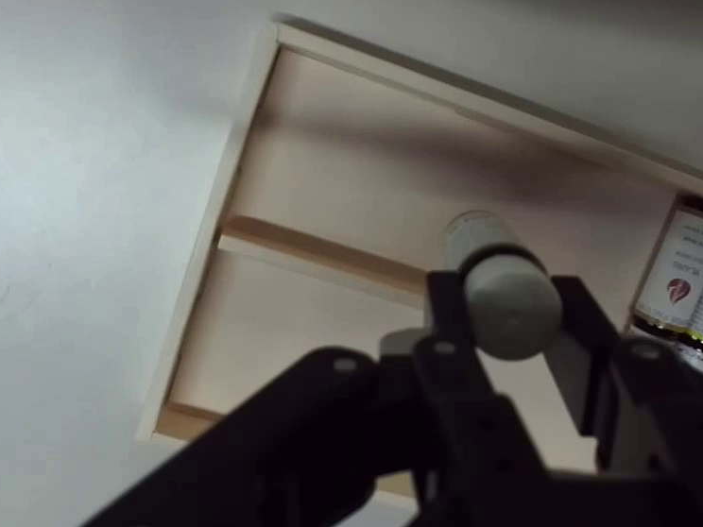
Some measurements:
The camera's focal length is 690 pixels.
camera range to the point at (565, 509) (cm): 8.2
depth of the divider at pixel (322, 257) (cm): 30.9
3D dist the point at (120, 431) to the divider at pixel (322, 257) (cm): 12.1
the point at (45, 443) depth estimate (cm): 31.8
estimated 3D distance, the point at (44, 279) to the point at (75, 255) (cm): 1.6
